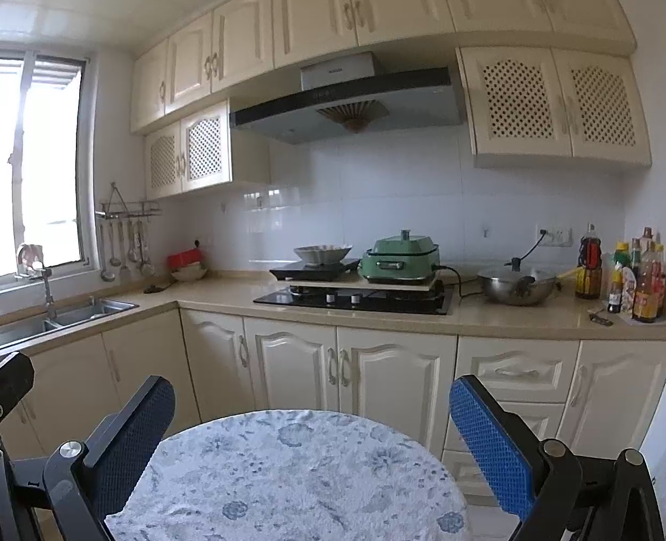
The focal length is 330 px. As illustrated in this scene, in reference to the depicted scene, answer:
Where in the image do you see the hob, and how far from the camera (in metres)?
[355,300], 1.195 metres

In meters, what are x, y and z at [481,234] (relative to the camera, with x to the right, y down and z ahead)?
(0.668, -0.163, 1.393)

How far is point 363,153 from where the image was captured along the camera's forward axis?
1.560 metres

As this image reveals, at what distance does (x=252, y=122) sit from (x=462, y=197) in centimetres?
96.5

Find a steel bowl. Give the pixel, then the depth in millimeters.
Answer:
(517, 286), 999 millimeters

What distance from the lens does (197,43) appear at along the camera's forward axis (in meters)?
1.364

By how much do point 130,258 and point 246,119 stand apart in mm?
1139

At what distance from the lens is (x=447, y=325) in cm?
95.6

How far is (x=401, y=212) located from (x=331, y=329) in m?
0.708

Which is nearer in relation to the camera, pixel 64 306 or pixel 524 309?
pixel 524 309

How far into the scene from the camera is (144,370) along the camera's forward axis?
4.087 feet

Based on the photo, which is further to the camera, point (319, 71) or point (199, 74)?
point (199, 74)

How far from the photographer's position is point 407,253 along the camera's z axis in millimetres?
1089

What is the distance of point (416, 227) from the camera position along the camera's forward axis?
1.515 meters

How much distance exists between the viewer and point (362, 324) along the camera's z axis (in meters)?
1.071

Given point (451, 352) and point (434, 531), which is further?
point (451, 352)

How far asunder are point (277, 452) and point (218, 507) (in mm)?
165

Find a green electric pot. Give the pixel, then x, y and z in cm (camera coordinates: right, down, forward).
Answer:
(398, 259), at (21.6, -3.6, 108.4)

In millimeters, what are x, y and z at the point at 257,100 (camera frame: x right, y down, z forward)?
(-374, -882, 1528)

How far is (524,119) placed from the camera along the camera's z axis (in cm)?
95.6

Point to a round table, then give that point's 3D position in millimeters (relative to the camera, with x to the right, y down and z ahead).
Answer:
(296, 515), at (-46, 352, 383)
